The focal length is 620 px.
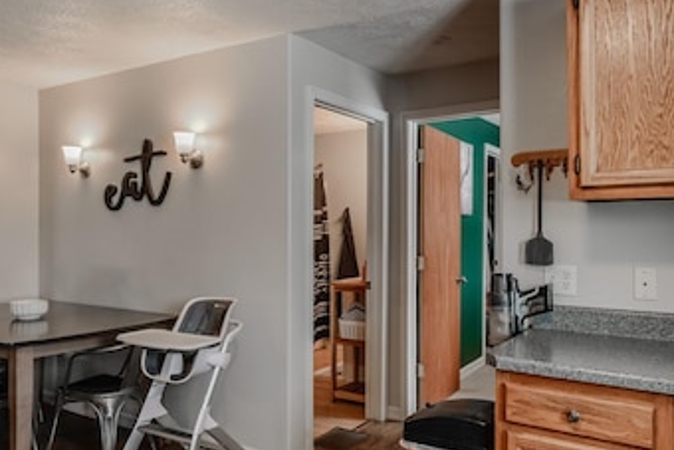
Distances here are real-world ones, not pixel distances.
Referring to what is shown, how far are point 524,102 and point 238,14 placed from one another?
146 cm

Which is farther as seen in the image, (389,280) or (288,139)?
(389,280)

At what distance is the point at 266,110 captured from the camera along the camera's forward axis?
341 cm

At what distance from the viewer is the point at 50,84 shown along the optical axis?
4545 millimetres

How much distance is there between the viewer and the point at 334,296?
4.93 metres

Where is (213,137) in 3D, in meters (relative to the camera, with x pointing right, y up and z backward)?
(-0.73, 0.51, -3.61)

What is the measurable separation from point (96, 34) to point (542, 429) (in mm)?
2985

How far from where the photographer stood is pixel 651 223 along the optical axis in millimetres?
2240

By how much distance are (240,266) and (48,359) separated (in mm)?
1999

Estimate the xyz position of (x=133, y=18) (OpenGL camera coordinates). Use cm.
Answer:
(-104, 104, -315)

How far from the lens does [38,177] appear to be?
15.4 ft

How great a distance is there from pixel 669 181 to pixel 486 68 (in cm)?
222

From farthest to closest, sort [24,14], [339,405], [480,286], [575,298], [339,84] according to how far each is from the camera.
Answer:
[480,286] > [339,405] > [339,84] > [24,14] > [575,298]

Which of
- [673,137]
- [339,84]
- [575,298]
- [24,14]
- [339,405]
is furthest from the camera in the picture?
[339,405]

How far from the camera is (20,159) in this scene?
4607mm

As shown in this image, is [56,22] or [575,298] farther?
[56,22]

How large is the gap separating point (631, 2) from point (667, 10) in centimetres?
11

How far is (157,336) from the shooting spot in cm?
294

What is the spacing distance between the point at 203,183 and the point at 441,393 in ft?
7.44

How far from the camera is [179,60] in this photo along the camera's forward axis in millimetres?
3804

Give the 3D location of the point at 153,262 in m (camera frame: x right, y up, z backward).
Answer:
(-1.18, -0.24, -3.88)

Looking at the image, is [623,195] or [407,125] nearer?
[623,195]

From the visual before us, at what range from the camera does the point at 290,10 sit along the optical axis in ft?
10.00
